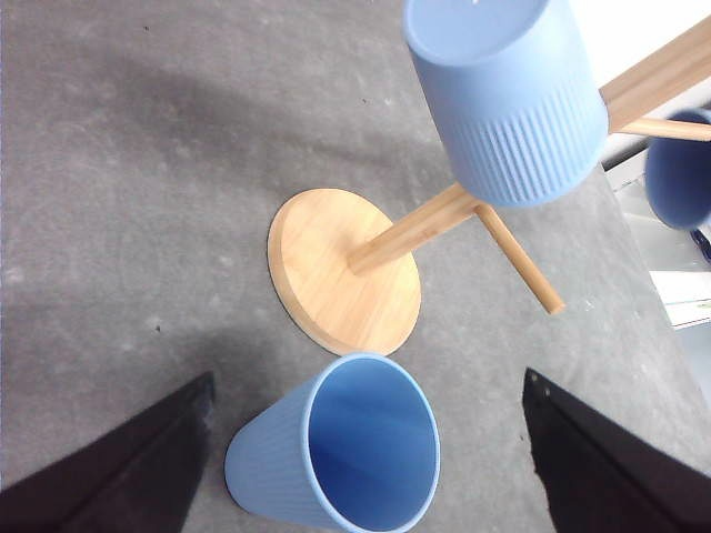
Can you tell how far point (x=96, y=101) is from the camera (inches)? 13.6 in
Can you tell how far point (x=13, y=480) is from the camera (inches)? 9.3 in
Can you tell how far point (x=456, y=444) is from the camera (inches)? 16.9 in
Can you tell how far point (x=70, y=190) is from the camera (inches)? 12.2 in
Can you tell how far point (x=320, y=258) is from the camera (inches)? 15.7 in
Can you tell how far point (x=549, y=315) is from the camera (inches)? 24.2 in
